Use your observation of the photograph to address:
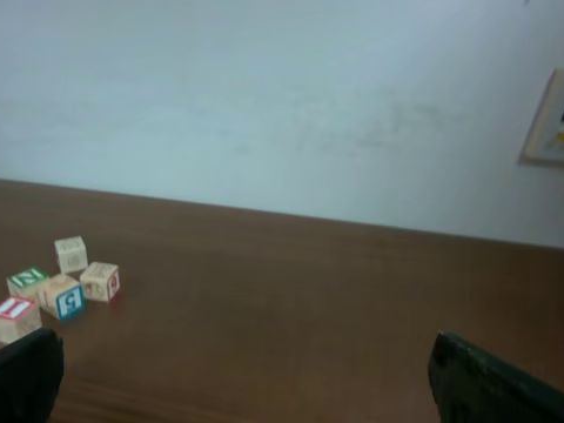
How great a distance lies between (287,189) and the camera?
64.6 cm

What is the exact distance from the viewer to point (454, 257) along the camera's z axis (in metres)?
0.595

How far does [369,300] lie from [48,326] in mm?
353

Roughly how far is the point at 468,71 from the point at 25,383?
0.620 meters

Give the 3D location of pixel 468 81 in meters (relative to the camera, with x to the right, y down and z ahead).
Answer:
(0.262, -0.184, 0.563)

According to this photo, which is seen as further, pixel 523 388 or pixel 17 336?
pixel 17 336

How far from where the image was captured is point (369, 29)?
0.539m

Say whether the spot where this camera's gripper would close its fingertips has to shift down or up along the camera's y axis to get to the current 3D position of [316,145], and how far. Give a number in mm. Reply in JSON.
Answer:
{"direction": "up", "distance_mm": 139}

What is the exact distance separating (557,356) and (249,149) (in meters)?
0.464

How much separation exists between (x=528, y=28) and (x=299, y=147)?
1.109 feet

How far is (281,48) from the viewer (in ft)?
1.814

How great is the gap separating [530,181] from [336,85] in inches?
13.19

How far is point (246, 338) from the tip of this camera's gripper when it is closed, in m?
0.301

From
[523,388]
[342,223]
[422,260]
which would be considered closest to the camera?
[523,388]

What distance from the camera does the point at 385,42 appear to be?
0.544 metres

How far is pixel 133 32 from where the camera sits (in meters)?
0.550

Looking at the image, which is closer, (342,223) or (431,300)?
(431,300)

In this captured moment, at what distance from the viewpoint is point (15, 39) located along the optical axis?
0.560 m

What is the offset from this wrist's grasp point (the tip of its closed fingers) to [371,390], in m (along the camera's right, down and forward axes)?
(0.088, 0.123, 0.249)

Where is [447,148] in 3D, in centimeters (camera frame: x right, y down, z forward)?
(24.9, -9.6, 60.5)

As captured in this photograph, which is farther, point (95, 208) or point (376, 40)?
point (95, 208)

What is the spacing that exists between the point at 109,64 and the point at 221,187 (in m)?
0.264

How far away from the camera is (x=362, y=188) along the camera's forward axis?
639mm

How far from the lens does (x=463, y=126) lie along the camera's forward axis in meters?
0.590

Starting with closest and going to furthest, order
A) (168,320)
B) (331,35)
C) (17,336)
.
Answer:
(17,336), (168,320), (331,35)

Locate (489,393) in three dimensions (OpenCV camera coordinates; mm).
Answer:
(40, 35, 77)

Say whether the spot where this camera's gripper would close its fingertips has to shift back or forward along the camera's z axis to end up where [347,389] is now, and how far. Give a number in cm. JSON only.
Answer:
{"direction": "forward", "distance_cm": 24.7}
